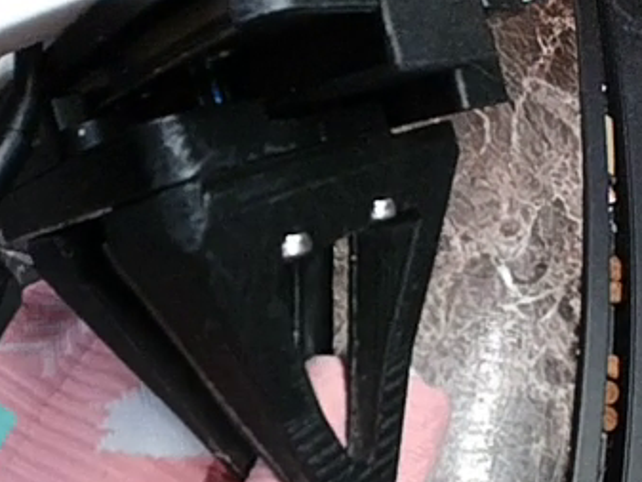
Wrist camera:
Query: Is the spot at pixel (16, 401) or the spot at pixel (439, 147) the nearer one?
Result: the spot at pixel (439, 147)
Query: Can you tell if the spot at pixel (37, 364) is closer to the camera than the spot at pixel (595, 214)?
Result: yes
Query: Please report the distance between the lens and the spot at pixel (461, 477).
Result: Estimated at 0.17 m.
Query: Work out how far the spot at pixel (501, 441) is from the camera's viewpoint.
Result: Roughly 0.17 m from the viewpoint.
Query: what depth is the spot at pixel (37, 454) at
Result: Roughly 0.14 m from the viewpoint.
